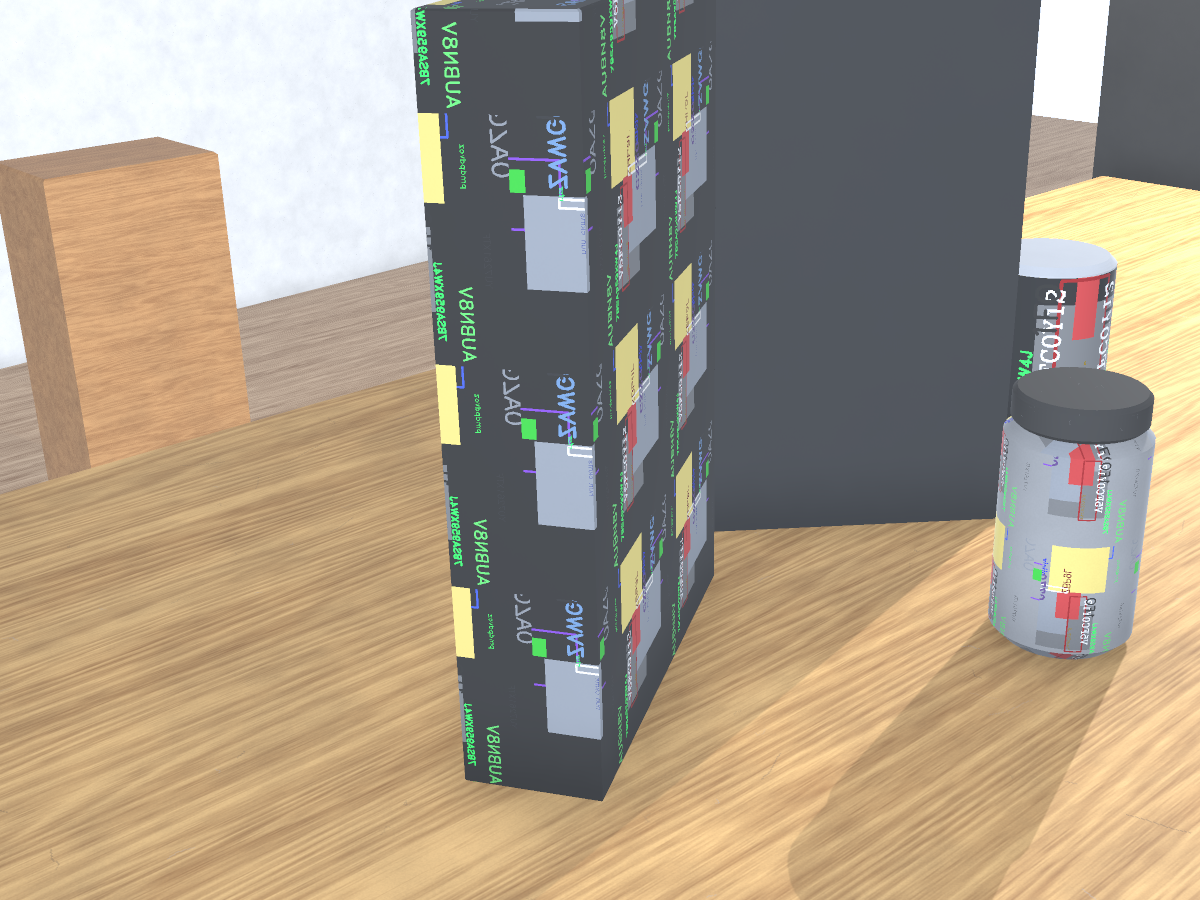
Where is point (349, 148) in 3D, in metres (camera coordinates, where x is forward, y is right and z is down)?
(3.737, -0.625, -0.752)

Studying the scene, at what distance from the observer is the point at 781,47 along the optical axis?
68.9cm

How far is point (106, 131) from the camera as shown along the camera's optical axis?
3.28 meters

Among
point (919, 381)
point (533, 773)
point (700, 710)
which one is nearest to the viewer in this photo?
point (533, 773)

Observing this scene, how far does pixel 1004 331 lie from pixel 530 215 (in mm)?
346

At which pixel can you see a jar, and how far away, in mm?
[1071, 511], 621 mm

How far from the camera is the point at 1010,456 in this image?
0.64 m

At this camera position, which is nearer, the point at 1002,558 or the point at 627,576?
the point at 627,576

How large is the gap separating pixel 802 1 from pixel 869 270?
0.436 ft

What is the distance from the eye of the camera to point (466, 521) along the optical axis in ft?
1.76

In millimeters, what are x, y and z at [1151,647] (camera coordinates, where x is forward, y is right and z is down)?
(660, 243, 87)

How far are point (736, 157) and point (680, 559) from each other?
195 mm

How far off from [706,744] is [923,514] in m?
0.24

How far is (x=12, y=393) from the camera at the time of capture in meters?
3.10

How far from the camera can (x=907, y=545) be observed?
2.494ft

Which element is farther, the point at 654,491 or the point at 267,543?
the point at 267,543

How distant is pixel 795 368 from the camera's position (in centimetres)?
74.9

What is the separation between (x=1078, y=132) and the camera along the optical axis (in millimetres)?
5416
